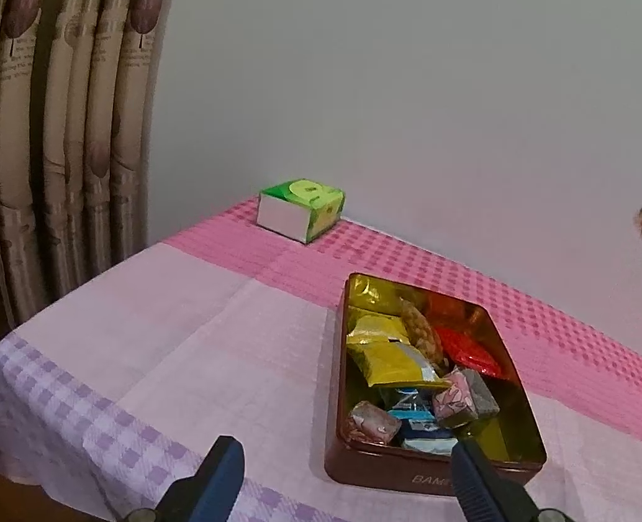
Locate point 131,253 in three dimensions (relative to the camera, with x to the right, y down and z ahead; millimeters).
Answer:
(-512, -39, 945)

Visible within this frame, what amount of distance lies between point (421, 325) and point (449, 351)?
42 millimetres

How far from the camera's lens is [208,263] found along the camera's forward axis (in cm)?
49.0

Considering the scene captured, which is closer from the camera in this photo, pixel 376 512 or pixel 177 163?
pixel 376 512

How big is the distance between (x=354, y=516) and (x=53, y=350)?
31.3 centimetres

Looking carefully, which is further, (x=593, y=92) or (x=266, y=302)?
(x=593, y=92)

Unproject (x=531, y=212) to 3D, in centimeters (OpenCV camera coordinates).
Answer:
(36.9, -10.1, 60.3)

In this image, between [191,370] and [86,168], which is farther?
[86,168]

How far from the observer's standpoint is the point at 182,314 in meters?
0.389

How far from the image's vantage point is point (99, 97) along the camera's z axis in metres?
0.690

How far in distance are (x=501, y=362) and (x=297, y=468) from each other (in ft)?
0.803

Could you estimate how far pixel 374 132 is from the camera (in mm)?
666

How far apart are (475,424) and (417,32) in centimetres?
61.8

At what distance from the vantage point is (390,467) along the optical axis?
237 mm

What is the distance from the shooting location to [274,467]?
25.2 centimetres

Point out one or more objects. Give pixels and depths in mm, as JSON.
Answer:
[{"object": "dark red tin", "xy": [390, 473], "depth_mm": 240}]

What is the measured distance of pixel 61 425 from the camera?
0.769 feet

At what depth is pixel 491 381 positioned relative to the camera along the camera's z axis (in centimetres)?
36.1
